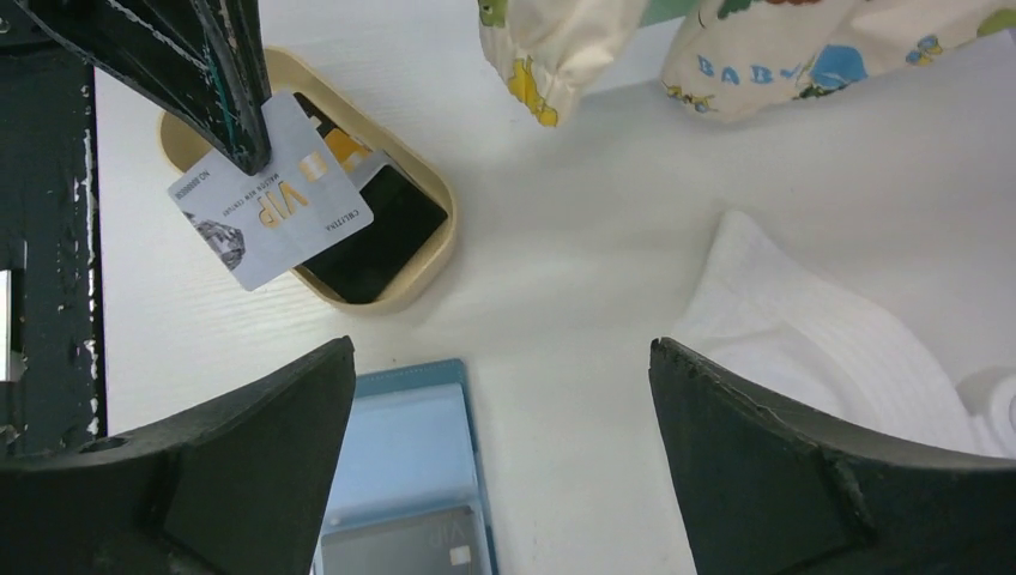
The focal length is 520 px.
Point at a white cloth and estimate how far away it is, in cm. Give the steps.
Pixel: (781, 326)
Edge pixels: (704, 273), (974, 427)
Size in pixels = √((974 − 704)² + (427 − 273)²) = 311 px
Actual size ≈ 18.2 cm
Distance = focal length × actual size ÷ size in pixels = 520 × 18.2 ÷ 311 = 30.4 cm
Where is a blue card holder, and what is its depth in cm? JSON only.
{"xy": [407, 472], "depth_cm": 30.0}
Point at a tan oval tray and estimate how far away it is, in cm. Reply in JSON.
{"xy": [290, 74], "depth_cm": 34.5}
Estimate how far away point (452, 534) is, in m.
0.292
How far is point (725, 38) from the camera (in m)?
0.272
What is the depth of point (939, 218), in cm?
37.3
